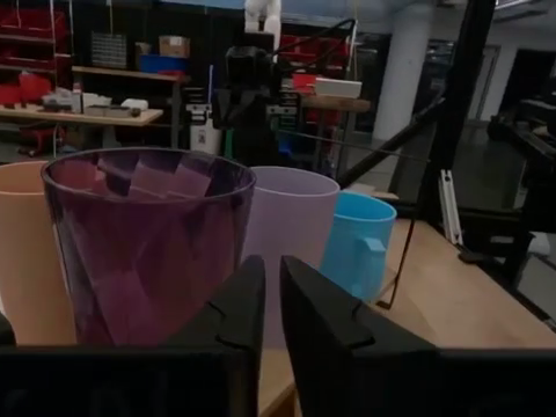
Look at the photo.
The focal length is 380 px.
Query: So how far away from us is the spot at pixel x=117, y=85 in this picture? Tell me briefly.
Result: The estimated depth of the spot at pixel x=117, y=85 from the camera is 4.48 meters.
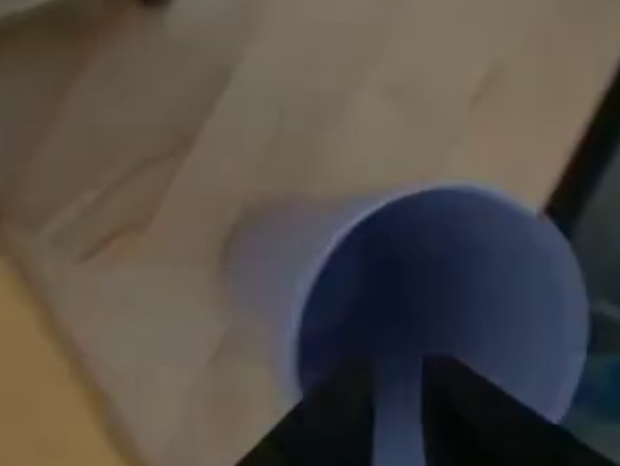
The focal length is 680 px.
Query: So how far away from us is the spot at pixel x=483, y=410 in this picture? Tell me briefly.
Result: The estimated depth of the spot at pixel x=483, y=410 from the camera is 0.08 meters.
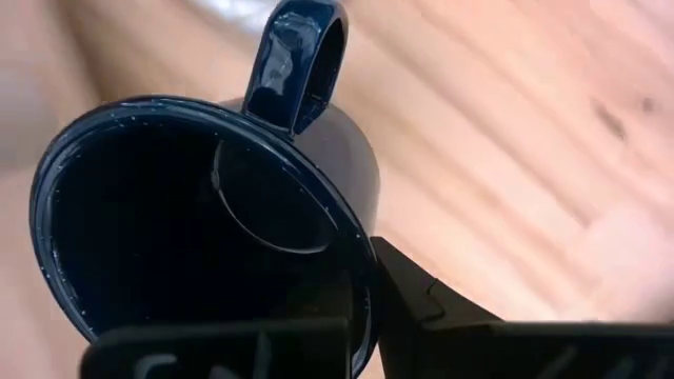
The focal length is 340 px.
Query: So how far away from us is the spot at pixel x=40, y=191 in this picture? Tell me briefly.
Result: The estimated depth of the spot at pixel x=40, y=191 from the camera is 0.09 meters.
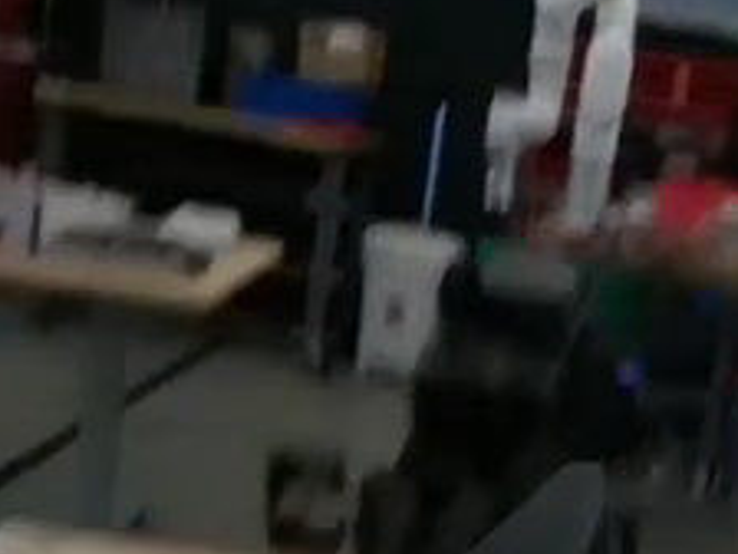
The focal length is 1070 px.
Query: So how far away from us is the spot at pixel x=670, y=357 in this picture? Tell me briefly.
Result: The estimated depth of the spot at pixel x=670, y=357 from the camera is 3.63 meters.
